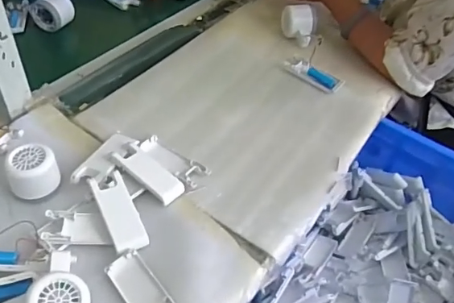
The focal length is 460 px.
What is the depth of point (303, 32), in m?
0.774
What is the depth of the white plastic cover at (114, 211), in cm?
53.6
